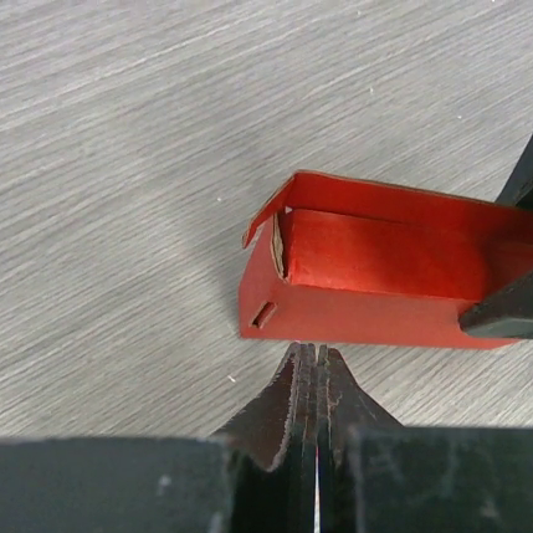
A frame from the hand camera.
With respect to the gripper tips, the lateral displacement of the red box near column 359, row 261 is 0.5 in to the right.
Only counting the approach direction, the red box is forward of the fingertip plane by 0.9 in.
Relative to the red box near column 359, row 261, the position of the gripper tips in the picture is lower.
